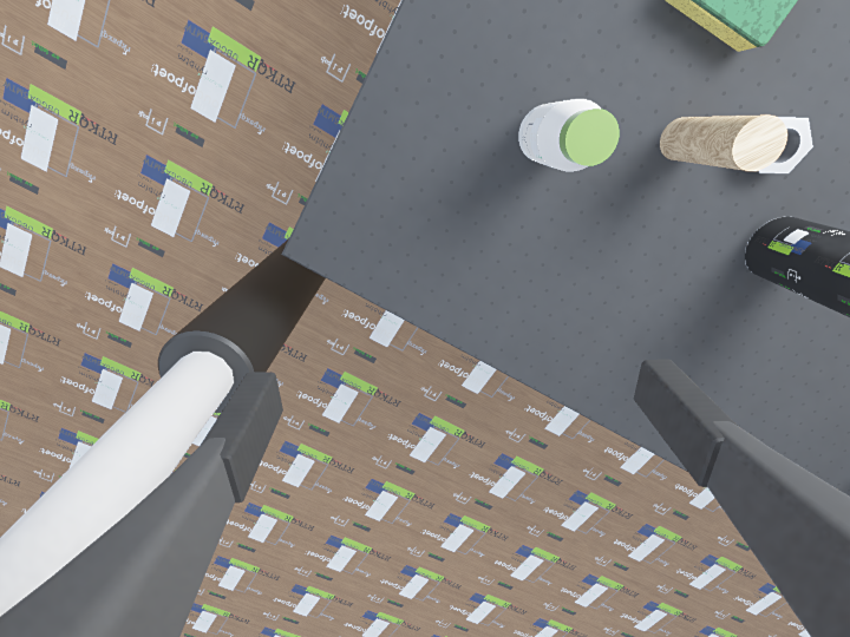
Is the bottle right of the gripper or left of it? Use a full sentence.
Horizontally, the bottle is offset from the gripper to the right.
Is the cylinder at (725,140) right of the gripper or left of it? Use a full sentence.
Horizontally, the cylinder at (725,140) is offset from the gripper to the right.
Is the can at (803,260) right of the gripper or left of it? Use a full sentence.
Horizontally, the can at (803,260) is offset from the gripper to the right.
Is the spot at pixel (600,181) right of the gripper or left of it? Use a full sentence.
Horizontally, the spot at pixel (600,181) is offset from the gripper to the right.
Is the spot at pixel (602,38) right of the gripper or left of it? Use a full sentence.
Horizontally, the spot at pixel (602,38) is offset from the gripper to the right.
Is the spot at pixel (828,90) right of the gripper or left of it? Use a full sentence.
Horizontally, the spot at pixel (828,90) is offset from the gripper to the right.
